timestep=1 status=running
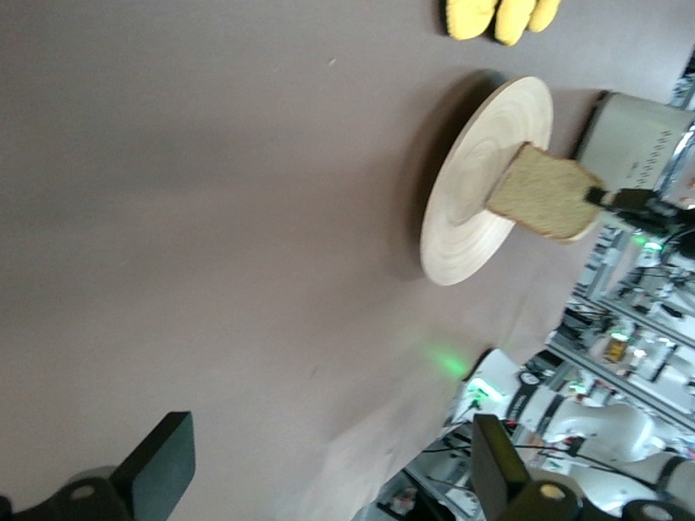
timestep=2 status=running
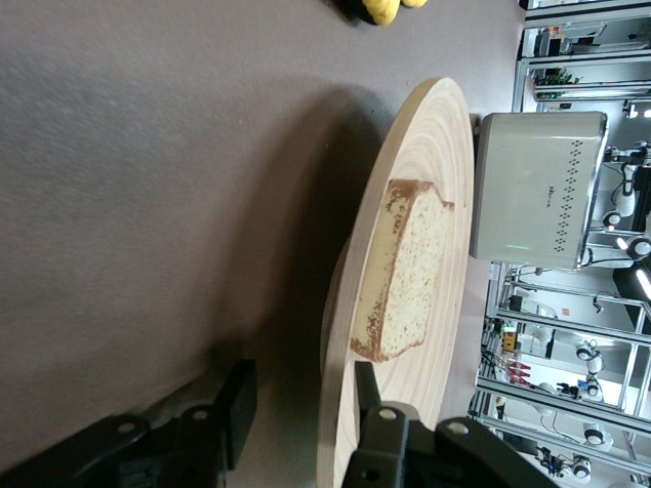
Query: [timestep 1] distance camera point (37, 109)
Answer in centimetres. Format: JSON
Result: {"estimate_cm": 26.3}
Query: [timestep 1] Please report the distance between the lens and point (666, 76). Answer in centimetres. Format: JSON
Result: {"estimate_cm": 125.5}
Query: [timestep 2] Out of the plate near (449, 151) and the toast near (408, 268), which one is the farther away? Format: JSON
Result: {"estimate": "plate"}
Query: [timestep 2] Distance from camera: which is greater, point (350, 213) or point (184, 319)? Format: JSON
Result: {"estimate": "point (350, 213)"}
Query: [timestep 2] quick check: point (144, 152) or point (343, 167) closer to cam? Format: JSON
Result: {"estimate": "point (144, 152)"}
